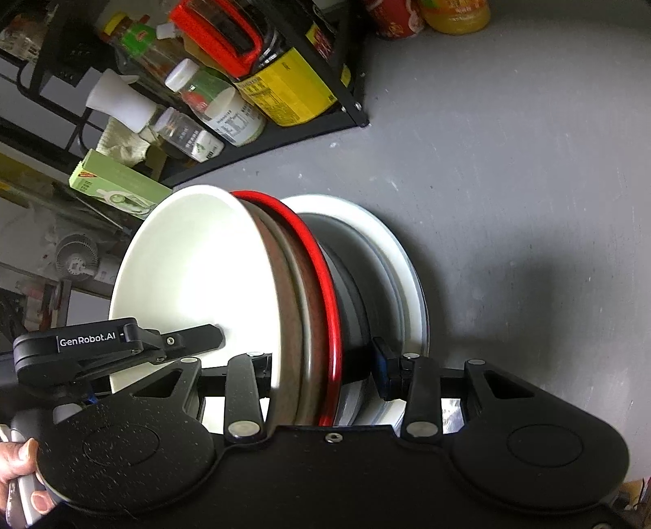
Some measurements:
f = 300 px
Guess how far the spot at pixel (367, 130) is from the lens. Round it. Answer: Roughly 10 in
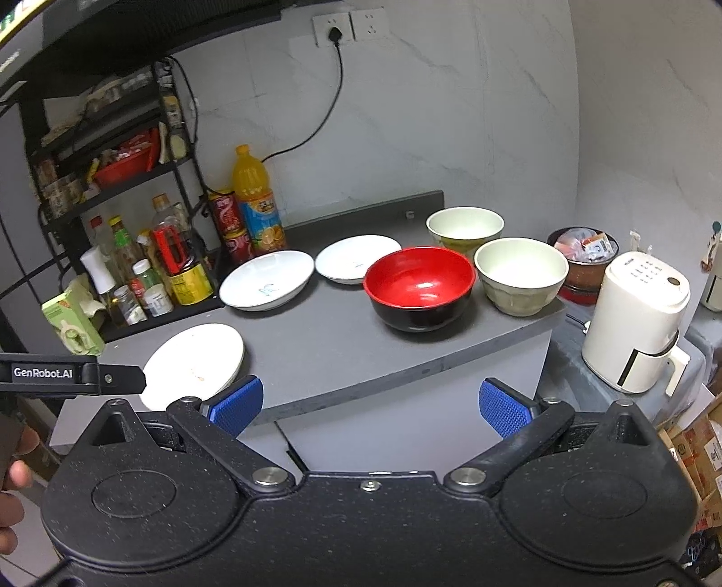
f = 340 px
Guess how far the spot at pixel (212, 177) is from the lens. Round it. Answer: Roughly 27 in
